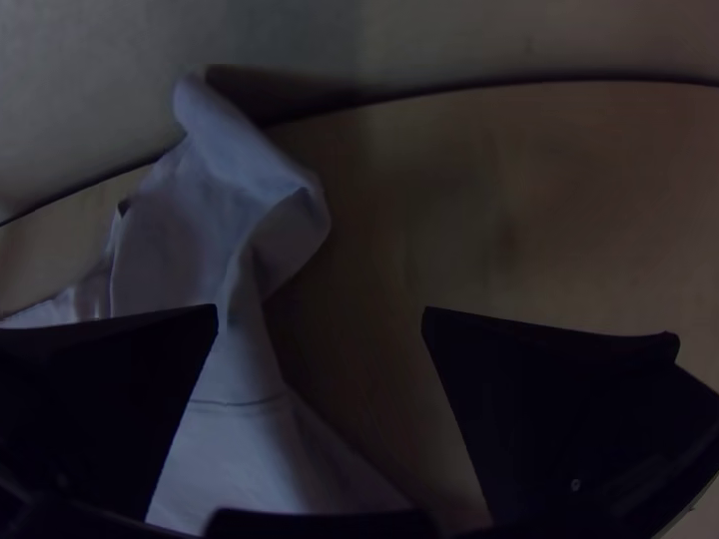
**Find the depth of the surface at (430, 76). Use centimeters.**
Approximately 15.6 cm

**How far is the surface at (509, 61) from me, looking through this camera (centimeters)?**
Approximately 14.2 cm

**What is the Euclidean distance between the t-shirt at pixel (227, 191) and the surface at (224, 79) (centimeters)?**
Approximately 6.2 cm

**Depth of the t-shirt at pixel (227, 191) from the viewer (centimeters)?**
Approximately 14.4 cm

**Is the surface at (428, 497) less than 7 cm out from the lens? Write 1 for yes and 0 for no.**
0

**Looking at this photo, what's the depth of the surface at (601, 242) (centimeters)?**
Approximately 12.7 cm

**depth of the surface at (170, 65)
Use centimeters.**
Approximately 12.8 cm

